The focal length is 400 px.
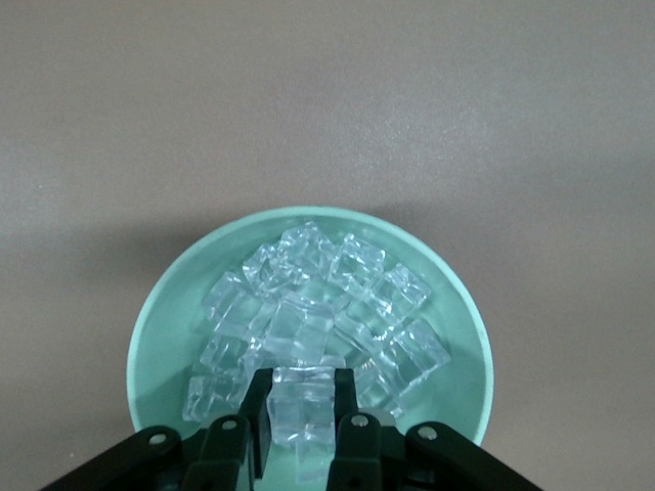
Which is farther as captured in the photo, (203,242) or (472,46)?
(472,46)

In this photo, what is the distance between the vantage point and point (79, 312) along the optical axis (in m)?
0.197

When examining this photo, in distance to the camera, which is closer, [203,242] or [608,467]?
[203,242]

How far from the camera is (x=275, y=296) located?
0.170 meters

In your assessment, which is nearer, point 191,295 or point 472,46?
point 191,295

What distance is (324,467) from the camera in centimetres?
17.3

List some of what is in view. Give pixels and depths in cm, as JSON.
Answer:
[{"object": "ice cube", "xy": [303, 415], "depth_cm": 15.3}]

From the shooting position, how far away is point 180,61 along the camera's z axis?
18.1 cm

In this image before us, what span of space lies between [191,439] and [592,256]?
0.631ft

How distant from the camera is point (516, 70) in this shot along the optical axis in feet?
0.593

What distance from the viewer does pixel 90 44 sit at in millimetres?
180

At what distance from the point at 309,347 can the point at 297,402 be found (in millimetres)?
25

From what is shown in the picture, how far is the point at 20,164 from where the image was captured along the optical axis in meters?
0.187

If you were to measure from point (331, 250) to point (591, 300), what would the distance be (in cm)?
13.6

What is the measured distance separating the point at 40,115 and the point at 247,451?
0.181 metres

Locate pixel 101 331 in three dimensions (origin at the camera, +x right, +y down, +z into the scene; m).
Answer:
(-0.115, 0.043, 0.198)

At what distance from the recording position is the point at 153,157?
0.187 m

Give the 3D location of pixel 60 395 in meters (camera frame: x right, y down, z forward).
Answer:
(-0.139, 0.077, 0.202)
